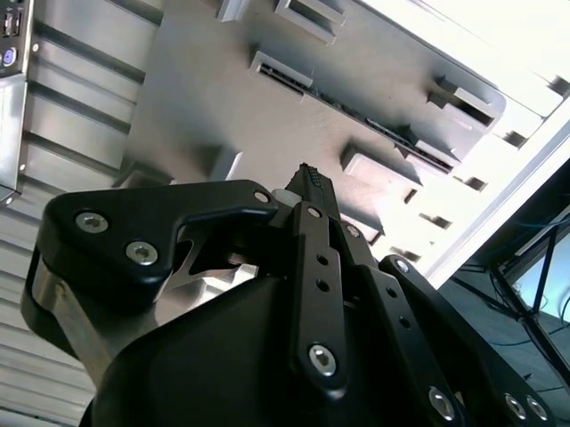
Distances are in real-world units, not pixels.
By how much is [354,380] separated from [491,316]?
173.5cm

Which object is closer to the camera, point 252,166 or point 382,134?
point 382,134

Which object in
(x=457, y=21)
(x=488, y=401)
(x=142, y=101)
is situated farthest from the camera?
(x=142, y=101)

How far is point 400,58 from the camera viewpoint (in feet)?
0.702

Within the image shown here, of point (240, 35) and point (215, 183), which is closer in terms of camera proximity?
point (215, 183)

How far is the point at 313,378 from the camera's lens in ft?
0.200

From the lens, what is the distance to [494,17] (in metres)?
0.204

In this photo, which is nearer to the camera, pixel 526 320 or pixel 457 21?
pixel 457 21

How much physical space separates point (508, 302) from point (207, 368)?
131.1 centimetres

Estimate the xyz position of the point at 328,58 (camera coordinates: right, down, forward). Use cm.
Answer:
(2.7, -9.3, 21.5)

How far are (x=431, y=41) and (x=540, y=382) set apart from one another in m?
2.204

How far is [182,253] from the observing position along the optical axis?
9.9 cm

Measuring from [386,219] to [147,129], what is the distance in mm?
189

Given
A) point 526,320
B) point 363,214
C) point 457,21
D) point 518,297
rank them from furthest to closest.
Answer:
point 518,297 → point 526,320 → point 363,214 → point 457,21

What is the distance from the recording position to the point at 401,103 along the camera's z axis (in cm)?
22.8

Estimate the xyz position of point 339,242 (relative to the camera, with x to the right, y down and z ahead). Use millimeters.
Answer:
(19, 11, 122)

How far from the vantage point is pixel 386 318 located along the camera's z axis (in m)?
0.084

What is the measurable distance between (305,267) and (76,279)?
0.051 m

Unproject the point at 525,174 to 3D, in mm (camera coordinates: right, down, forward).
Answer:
(178, -26, 256)

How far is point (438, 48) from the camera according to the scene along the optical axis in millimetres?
213

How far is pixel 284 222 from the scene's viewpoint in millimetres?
120

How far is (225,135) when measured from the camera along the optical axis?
24.4cm

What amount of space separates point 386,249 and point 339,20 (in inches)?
7.02
